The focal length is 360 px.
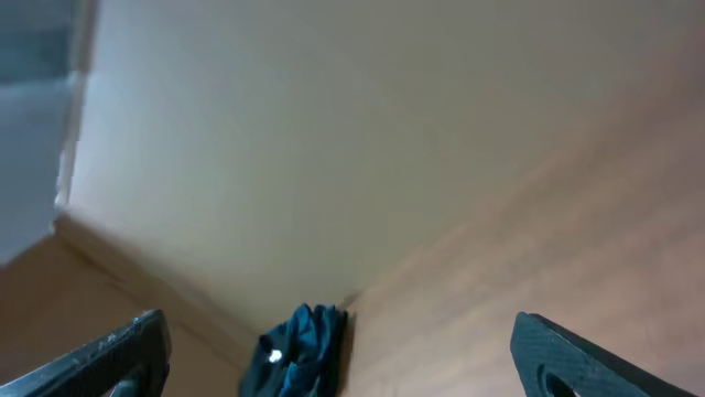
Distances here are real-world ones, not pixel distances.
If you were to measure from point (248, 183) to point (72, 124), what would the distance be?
435mm

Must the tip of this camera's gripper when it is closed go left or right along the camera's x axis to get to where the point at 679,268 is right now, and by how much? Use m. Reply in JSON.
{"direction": "right", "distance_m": 0.268}

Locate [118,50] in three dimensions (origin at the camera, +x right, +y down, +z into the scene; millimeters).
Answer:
(-428, -273, 656)

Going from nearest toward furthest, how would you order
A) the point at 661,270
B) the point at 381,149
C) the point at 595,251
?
the point at 661,270, the point at 595,251, the point at 381,149

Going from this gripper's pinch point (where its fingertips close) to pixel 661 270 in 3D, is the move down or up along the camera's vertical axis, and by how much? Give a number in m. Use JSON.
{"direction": "down", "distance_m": 0.027}

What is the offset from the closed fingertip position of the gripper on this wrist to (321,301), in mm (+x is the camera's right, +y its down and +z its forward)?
(-72, 233, 824)

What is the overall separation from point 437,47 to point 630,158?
0.921 feet

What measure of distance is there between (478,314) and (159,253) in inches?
33.75

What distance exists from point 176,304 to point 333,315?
553mm

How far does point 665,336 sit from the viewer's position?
0.865 feet

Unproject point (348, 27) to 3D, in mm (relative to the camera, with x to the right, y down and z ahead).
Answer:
(-1, -252, 528)

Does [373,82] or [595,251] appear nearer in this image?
[595,251]

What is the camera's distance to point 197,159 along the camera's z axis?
0.750 meters

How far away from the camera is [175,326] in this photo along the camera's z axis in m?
1.030

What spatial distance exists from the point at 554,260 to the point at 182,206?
76.9 centimetres

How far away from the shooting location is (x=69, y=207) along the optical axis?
96.2 centimetres

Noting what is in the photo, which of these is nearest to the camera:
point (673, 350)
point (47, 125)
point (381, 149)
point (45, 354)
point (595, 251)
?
point (673, 350)

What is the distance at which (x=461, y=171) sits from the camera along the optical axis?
614mm

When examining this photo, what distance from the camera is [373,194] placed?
0.686m

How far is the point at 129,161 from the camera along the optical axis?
2.652ft

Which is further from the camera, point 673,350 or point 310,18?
point 310,18

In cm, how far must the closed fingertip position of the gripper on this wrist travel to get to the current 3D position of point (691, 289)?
31.7

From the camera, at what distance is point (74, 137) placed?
2.680ft

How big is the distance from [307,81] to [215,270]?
23.85 inches

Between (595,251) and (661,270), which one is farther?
(595,251)

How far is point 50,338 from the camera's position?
2.886ft

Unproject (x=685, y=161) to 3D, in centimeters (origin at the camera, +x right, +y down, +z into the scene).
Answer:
(33.3, -3.5, 35.1)
